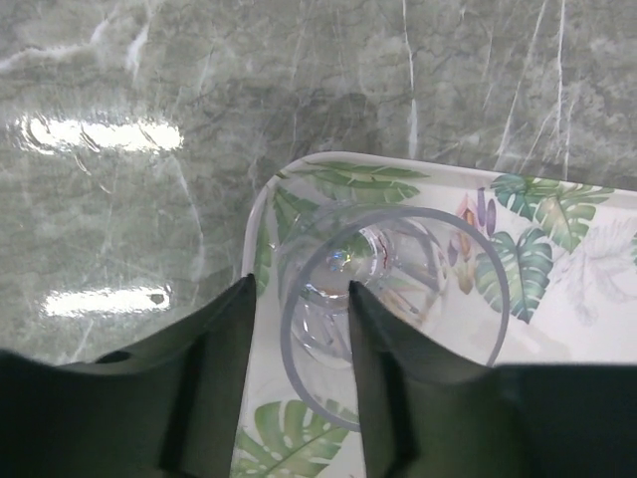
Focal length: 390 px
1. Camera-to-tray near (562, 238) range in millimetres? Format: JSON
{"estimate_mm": 252}
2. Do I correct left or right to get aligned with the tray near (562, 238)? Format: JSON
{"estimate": "right"}
